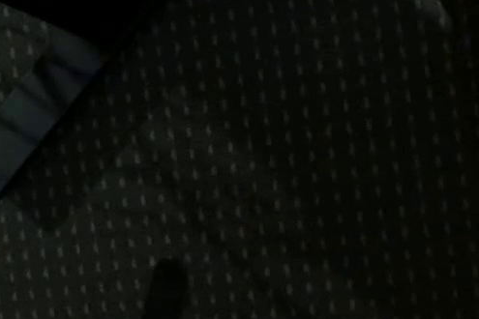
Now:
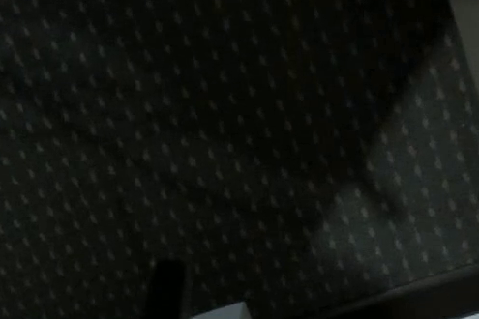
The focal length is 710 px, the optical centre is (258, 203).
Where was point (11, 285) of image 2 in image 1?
out of view
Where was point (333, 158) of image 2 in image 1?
[447, 318]
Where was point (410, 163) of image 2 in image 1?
out of view
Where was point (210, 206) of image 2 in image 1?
out of view
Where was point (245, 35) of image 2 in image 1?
[391, 183]
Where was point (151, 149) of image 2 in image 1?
[272, 266]
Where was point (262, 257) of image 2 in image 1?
out of view
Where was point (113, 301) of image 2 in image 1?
out of view
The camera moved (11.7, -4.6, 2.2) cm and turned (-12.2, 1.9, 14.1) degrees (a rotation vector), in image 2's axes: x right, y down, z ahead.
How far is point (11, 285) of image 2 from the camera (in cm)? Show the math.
Same point in image 1: out of view, so can't triangulate
Depth ≈ 97.2 cm
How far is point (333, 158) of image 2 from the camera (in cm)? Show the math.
Same point in image 1: (447, 318)
Lens distortion: small
Without the rotation = (447, 318) rotated by (12.2, -1.9, -14.1) degrees = (425, 121)
Parallax in x = 425 − 333 = 92 px
Pixels from centre = 425 − 258 = 167 px
Depth = (focal length × move right − pixels from centre × move ahead) / parallax = (710 × 11.7 − 167 × 2.2) / 92 = (8307 − 367.4) / 92 = 7939.6 / 92 = 86.3 cm
